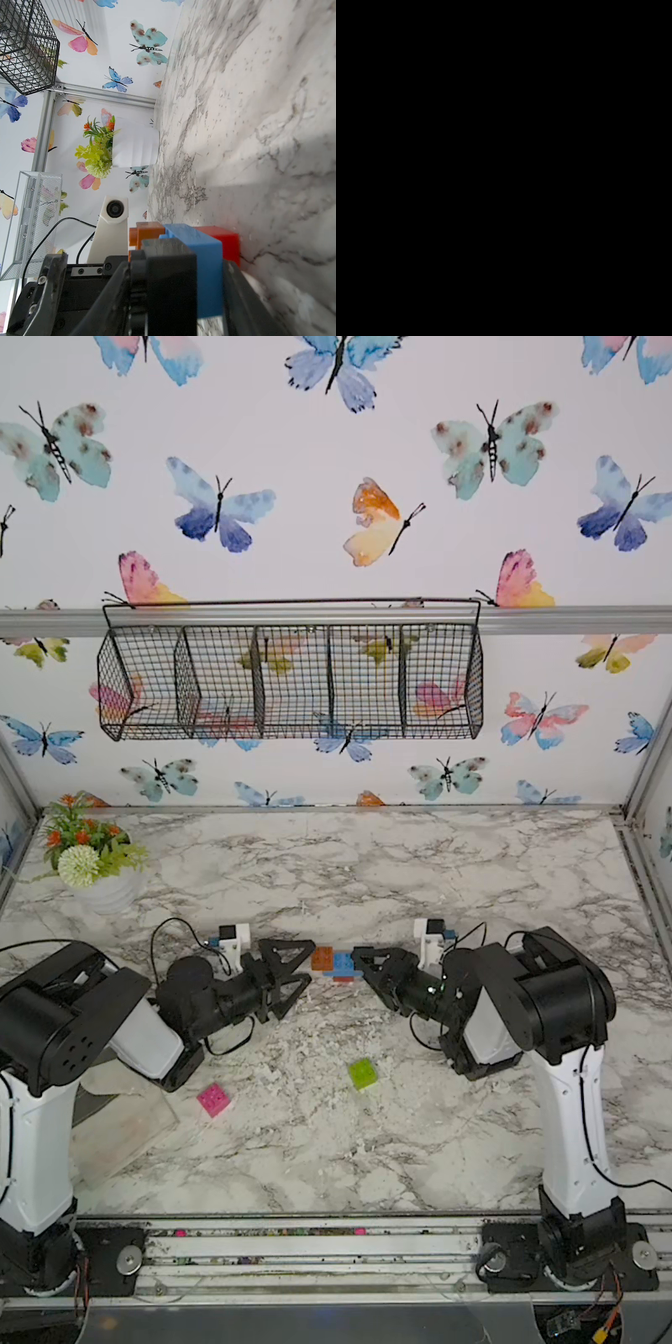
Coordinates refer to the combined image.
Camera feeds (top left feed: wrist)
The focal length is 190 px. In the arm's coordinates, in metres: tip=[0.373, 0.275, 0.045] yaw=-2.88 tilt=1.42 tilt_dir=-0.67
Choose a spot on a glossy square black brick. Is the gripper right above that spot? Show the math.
Glossy square black brick: pixel (168, 279)
Where the gripper would land: (246, 274)
Offset right in the picture ≈ 0.029 m (measured in the arm's xy plane; from this camera angle, the point appears left of the landing spot)
Offset up in the picture ≈ 0.000 m
Picture right, in the arm's axes = (cos(yaw), sin(yaw)) = (cos(-2.88), sin(-2.88)) = (-0.966, -0.259)
Picture up, in the arm's axes = (-sin(yaw), cos(yaw)) = (0.259, -0.966)
Move = offset right × picture right + offset up × picture up = 0.029 × (-0.966, -0.259) + 0.000 × (0.259, -0.966) = (-0.028, -0.008) m
New position = tip + move = (0.373, 0.275) + (-0.028, -0.008) = (0.345, 0.267) m
Distance to move = √((-0.028)² + (-0.008)²) = 0.029 m
Lined up (within 0.02 m)? 0.029 ≥ 0.02, so no
